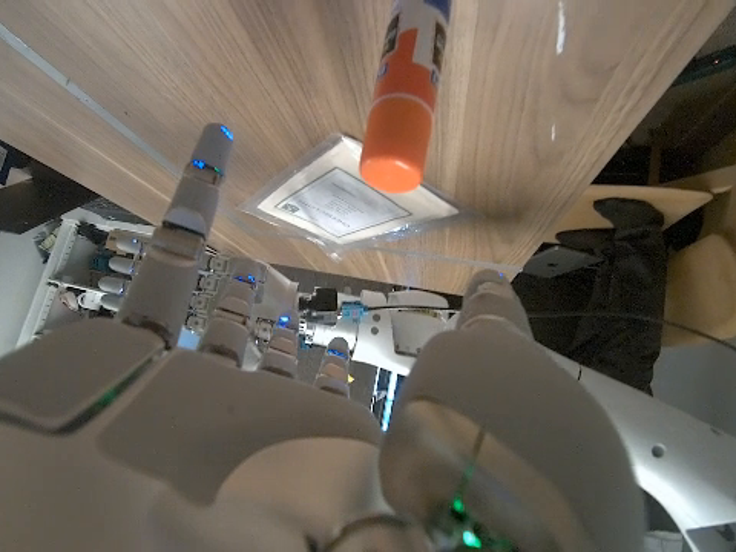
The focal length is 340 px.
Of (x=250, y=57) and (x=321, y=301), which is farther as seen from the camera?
(x=321, y=301)

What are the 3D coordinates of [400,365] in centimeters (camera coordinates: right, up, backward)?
(3.2, -8.5, -34.8)

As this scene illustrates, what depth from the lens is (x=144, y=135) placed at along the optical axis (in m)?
0.362

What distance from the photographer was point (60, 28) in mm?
238

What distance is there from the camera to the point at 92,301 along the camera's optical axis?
1.675m

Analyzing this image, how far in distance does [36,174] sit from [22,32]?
23.70 inches

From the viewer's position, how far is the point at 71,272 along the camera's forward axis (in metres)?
1.754

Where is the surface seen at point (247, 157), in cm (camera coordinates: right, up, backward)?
(-13.1, 11.9, -36.1)

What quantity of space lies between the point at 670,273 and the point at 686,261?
6.2cm

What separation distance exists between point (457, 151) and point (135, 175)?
45.1cm

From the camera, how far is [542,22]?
0.596ft

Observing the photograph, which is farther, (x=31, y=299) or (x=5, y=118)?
(x=31, y=299)

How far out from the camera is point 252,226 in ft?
1.889

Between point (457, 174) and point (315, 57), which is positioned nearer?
point (315, 57)

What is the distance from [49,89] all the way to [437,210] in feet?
1.330

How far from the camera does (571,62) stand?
199 mm

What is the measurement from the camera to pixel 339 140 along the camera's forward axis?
296 millimetres

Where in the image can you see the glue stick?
(407,89)
